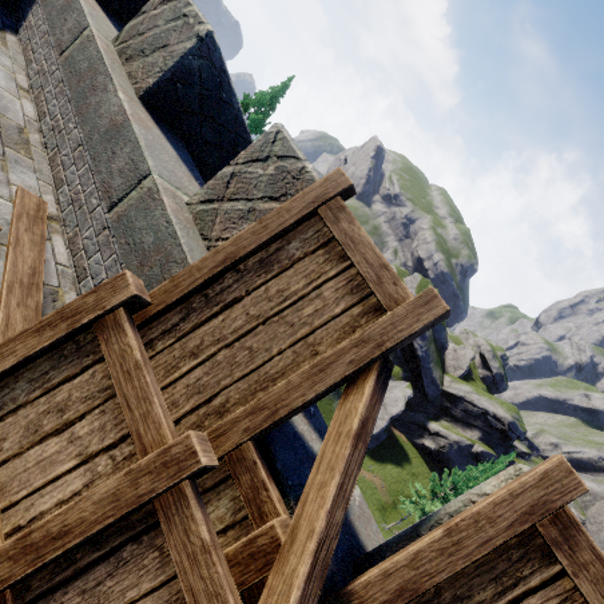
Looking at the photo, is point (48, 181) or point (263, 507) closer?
point (263, 507)

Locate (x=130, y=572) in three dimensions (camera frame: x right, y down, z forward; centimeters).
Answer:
(-69, 110, 179)

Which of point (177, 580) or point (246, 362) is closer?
point (177, 580)

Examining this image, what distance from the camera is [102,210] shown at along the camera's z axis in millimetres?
3748

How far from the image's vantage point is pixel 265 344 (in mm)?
2378

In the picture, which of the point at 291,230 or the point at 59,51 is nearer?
the point at 291,230

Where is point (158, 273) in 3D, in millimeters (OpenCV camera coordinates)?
(-1023, -207, 3162)

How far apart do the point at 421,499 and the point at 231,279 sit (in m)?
40.9

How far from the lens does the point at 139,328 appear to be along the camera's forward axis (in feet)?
8.68

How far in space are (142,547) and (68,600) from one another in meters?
0.35

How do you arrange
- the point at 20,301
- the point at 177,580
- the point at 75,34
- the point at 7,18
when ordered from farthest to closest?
the point at 7,18, the point at 75,34, the point at 20,301, the point at 177,580

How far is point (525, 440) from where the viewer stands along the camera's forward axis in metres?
60.4

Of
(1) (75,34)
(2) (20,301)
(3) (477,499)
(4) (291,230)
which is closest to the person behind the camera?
(3) (477,499)

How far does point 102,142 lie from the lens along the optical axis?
13.3 ft

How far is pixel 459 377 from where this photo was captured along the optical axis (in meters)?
58.4

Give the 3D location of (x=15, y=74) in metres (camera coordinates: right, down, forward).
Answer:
(-3.30, -2.64, 5.18)

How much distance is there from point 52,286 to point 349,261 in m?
2.43

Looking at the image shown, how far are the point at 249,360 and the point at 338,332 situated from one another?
52 centimetres

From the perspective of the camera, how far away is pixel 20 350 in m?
2.24

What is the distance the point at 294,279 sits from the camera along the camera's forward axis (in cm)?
245

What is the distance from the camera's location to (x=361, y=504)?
280cm

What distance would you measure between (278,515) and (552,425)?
8470 centimetres

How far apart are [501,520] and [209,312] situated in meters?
1.81
